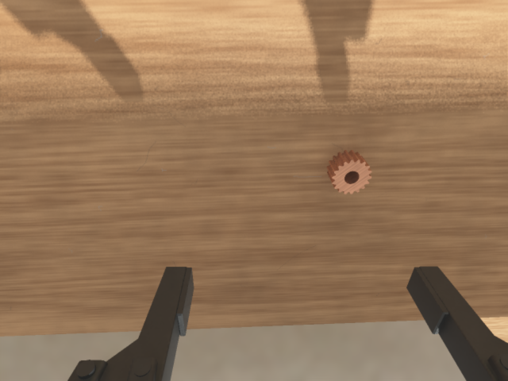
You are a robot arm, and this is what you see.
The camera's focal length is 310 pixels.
<question>fingers to the gear how far</question>
<answer>~7.3 cm.</answer>
<question>left or right of the jaws: the spot at (174, 178)</question>
<answer>Left.</answer>
<question>Left/right offset of the spot at (121, 321) with respect to the end effector?</question>
<answer>Left by 12.7 cm.</answer>
<question>What distance lies between the spot at (214, 69) and the tips of the gripper?</question>
<answer>~10.7 cm.</answer>
<question>up/down in my cam frame to face the spot at (121, 321)</question>
<answer>Down.</answer>
<question>remaining gripper advance to the spot at (174, 178)?</question>
<answer>~7.6 cm.</answer>
<question>Forward distance along the gripper's axis, fingertips to the spot at (121, 321)?</question>
<answer>~7.8 cm.</answer>
<question>How big a vertical shift, in the tool frame, aims the gripper at the spot at (174, 178)?</question>
<answer>Up by 0.5 cm.</answer>
